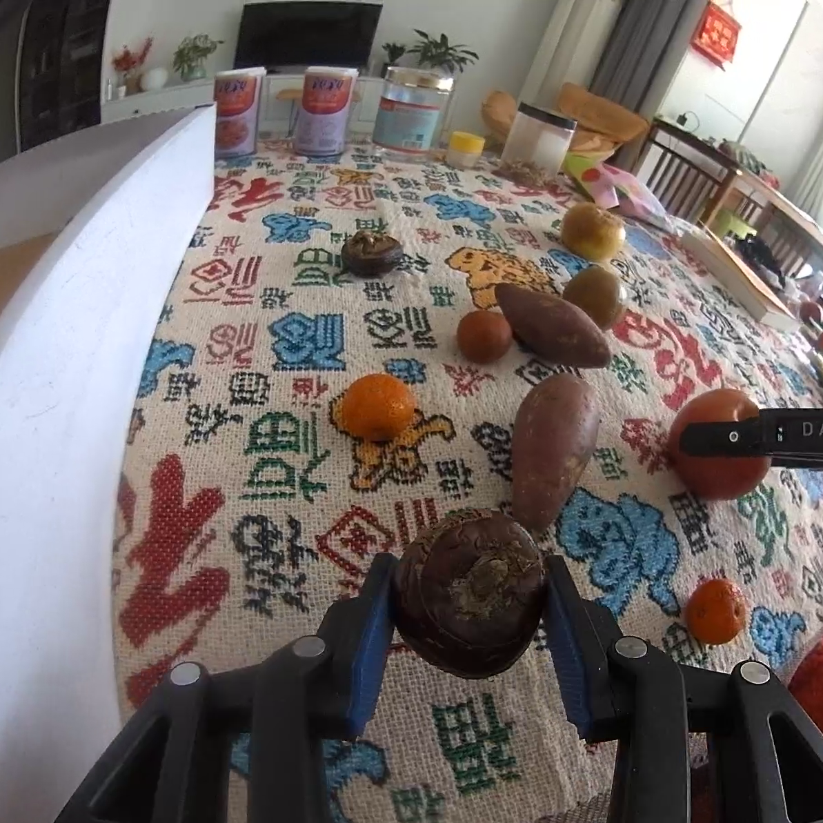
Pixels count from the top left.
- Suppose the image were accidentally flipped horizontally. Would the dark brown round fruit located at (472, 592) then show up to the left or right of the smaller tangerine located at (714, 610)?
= right
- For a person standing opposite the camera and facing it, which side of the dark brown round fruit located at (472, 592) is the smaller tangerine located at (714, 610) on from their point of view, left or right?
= left
